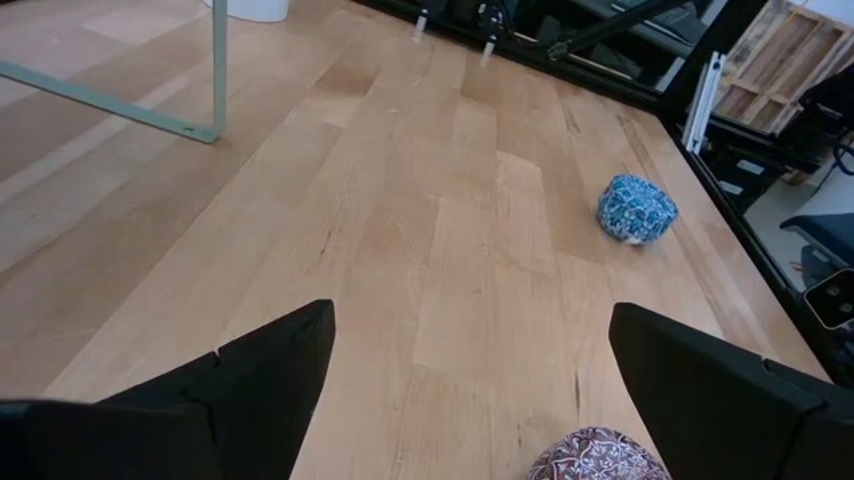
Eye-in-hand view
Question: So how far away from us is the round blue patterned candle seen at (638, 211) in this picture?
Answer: The round blue patterned candle seen at (638, 211) sits about 36.4 centimetres away.

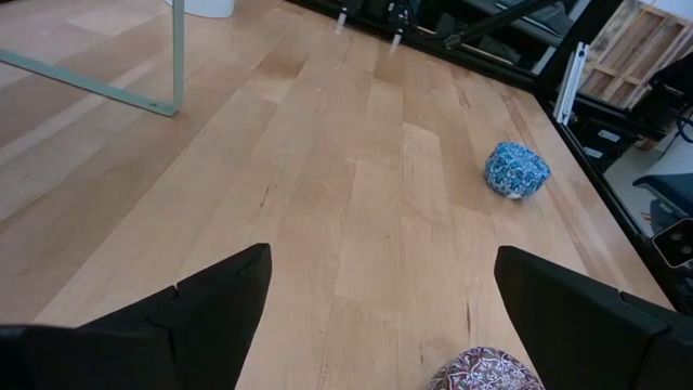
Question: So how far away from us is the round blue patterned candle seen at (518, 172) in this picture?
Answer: The round blue patterned candle seen at (518, 172) sits about 36.4 centimetres away.

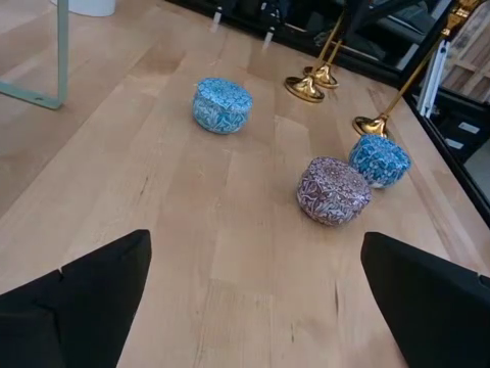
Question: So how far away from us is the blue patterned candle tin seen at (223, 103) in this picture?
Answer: The blue patterned candle tin seen at (223, 103) sits about 33.7 centimetres away.

